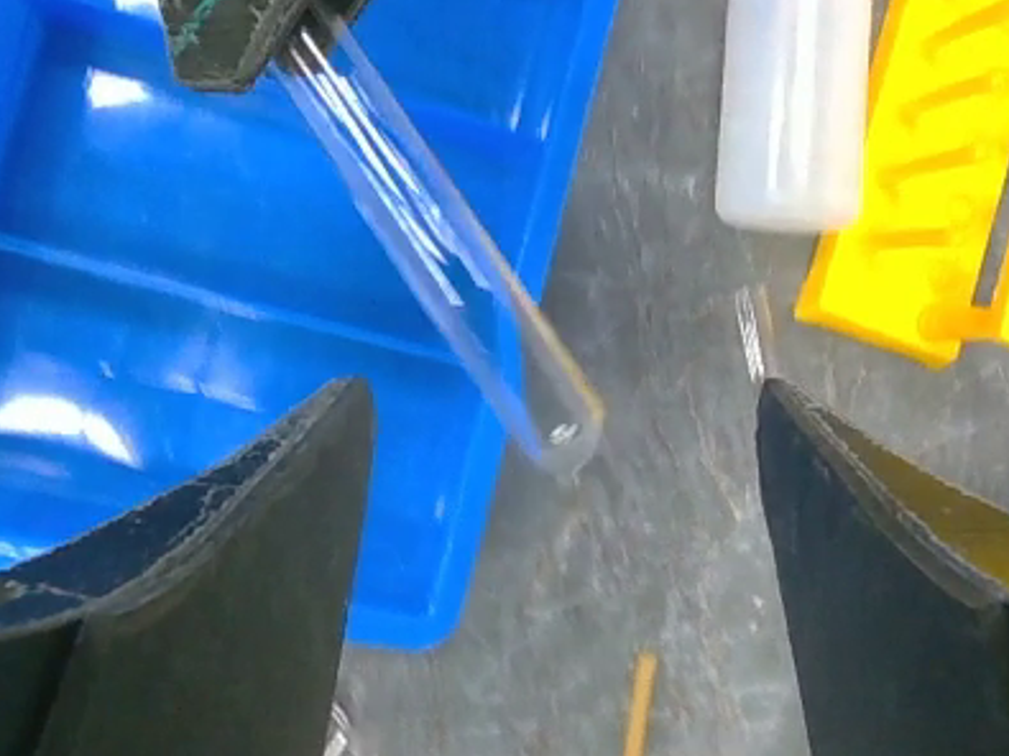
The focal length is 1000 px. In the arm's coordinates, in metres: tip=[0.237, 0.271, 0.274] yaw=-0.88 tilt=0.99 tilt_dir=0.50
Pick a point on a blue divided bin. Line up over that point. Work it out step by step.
Blue divided bin: at (98, 269)
Where the gripper would land: (541, 408)
Offset right in the image ~ -0.101 m
Offset up in the image ~ 0.041 m
Image right, in the arm's axes = (cos(yaw), sin(yaw)) = (cos(-0.88), sin(-0.88)) = (0.637, -0.771)
Image up, in the arm's axes = (-sin(yaw), cos(yaw)) = (0.771, 0.637)
Move = offset right * image right + offset up * image up = -0.101 * (0.637, -0.771) + 0.041 * (0.771, 0.637) = (-0.033, 0.104) m
New position = tip + move = (0.237, 0.271) + (-0.033, 0.104) = (0.204, 0.375) m
Length of the move = sqrt((-0.033)**2 + 0.104**2) = 0.109 m
Lined up before moving (within 0.02 m)? 0.109 >= 0.02, so no
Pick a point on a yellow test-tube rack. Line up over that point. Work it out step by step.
Yellow test-tube rack: at (892, 282)
Where the gripper would land: (541, 408)
Offset right in the image ~ 0.219 m
Offset up in the image ~ 0.043 m
Image right, in the arm's axes = (cos(yaw), sin(yaw)) = (cos(-0.88), sin(-0.88)) = (0.637, -0.771)
Image up, in the arm's axes = (-sin(yaw), cos(yaw)) = (0.771, 0.637)
Move = offset right * image right + offset up * image up = 0.219 * (0.637, -0.771) + 0.043 * (0.771, 0.637) = (0.173, -0.141) m
New position = tip + move = (0.237, 0.271) + (0.173, -0.141) = (0.410, 0.130) m
Length of the move = sqrt(0.173**2 + (-0.141)**2) = 0.223 m
Lined up before moving (within 0.02 m)? 0.223 >= 0.02, so no
